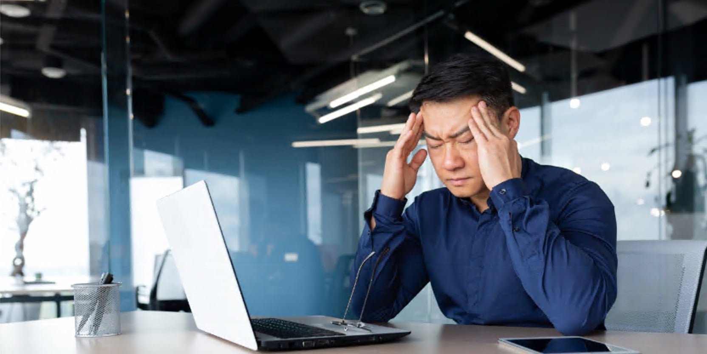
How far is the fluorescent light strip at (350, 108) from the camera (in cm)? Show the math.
Edge pixels: (317, 122), (382, 95)
Real span ≈ 42.7 cm
Span in the image = √((382 - 317)² + (122 - 95)²) = 70 px
Focal length ≈ 720 px
Depth = focal length × real span / span in the image = 720 × 42.7 / 70 = 439.2 cm
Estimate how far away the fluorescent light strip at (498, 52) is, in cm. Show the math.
Edge pixels: (464, 32), (525, 70)
Real span ≈ 43.5 cm
Span in the image = √((525 - 464)² + (70 - 32)²) = 72 px
Depth = focal length × real span / span in the image = 720 × 43.5 / 72 = 435.0 cm
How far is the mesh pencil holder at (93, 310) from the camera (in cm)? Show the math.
Edge pixels: (95, 283), (95, 337)
Real span ≈ 10.8 cm
Span in the image = 337 - 283 = 54 px
Depth = focal length × real span / span in the image = 720 × 10.8 / 54 = 144.0 cm
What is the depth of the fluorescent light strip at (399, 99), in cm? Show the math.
Edge pixels: (386, 105), (412, 93)
Real span ≈ 17.7 cm
Span in the image = √((412 - 386)² + (105 - 93)²) = 29 px
Depth = focal length × real span / span in the image = 720 × 17.7 / 29 = 439.4 cm
